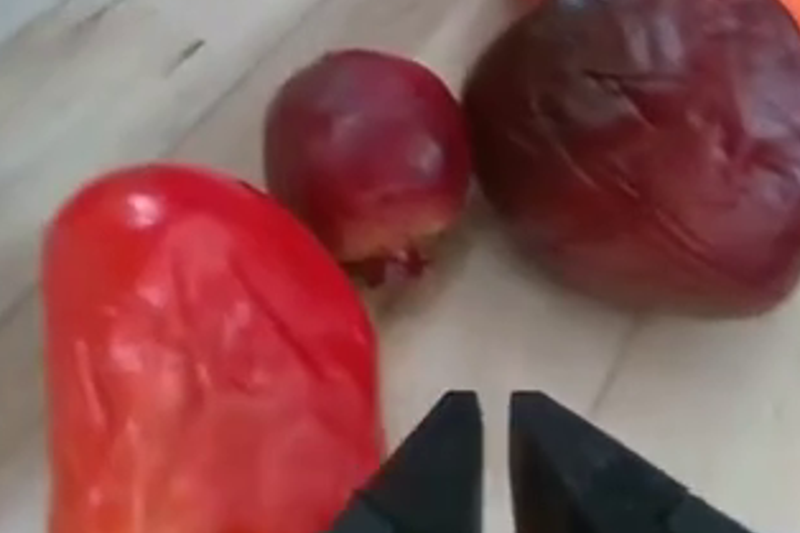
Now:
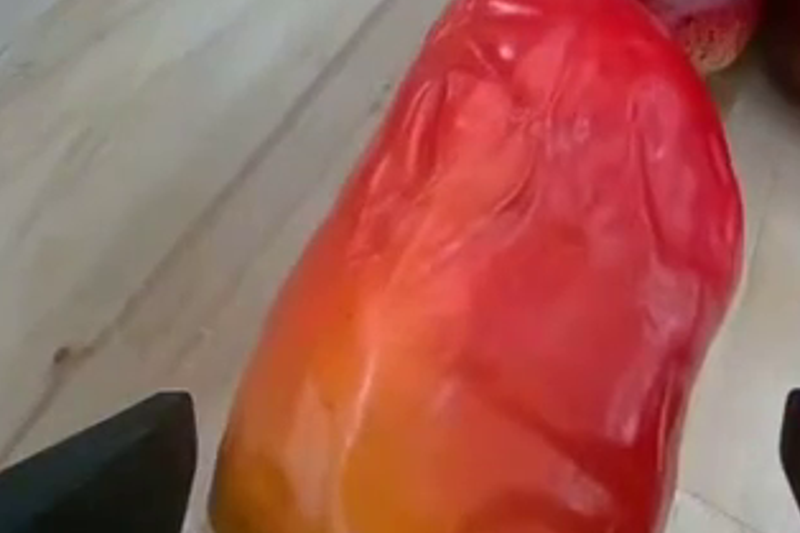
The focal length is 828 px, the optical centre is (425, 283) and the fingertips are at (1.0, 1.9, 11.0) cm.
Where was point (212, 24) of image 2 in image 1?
[1, 173]
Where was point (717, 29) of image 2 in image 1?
[415, 203]
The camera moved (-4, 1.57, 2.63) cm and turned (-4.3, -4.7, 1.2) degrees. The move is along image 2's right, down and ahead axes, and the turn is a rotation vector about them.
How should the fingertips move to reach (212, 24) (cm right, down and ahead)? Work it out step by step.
Match in image 1: (1, 173)
Lens distortion: small
Corrected for the turn = (1, 173) rotated by (4.3, 4.7, -1.2) degrees = (76, 122)
Parallax in x = 76 - 212 = -136 px
Pixels from centre = 76 - 425 = -349 px
Depth = (focal length * move right - pixels from centre * move ahead) / parallax = (828 * (-4) - (-349) * 2.63) / (-136) = (-3312 - (-917.87)) / (-136) = -2394.13 / (-136) = 17.6 cm
Right of the camera = (x - centre x) * depth / focal length = (212 - 425) * 17.6 / 828 = -4.5 cm
Down from the camera = (y - centre y) * depth / focal length = (24 - 283) * 17.6 / 828 = -5.5 cm
Offset = (right, down, depth) - fingertips = (-4.5, -5.5, 17.6) - (1.0, 1.9, 11.0) = (-5.5, -7.4, 6.6) cm
Between the fingers? no
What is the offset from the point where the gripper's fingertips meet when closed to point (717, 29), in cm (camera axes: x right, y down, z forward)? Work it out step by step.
Match in image 1: (415, 203)
Lens distortion: small
Corrected for the turn = (415, 203) rotated by (4.3, 4.7, -1.2) degrees = (481, 139)
Parallax in x = 481 - 717 = -236 px
Pixels from centre = 481 - 425 = 56 px
Depth = (focal length * move right - pixels from centre * move ahead) / parallax = (828 * (-4) - 56 * 2.63) / (-236) = (-3312 - 147.28) / (-236) = -3459.28 / (-236) = 14.7 cm
Right of the camera = (x - centre x) * depth / focal length = (717 - 425) * 14.7 / 828 = 5.2 cm
Down from the camera = (y - centre y) * depth / focal length = (29 - 283) * 14.7 / 828 = -4.5 cm
Offset = (right, down, depth) - fingertips = (5.2, -4.5, 14.7) - (1.0, 1.9, 11.0) = (4.2, -6.4, 3.7) cm
Between the fingers? no
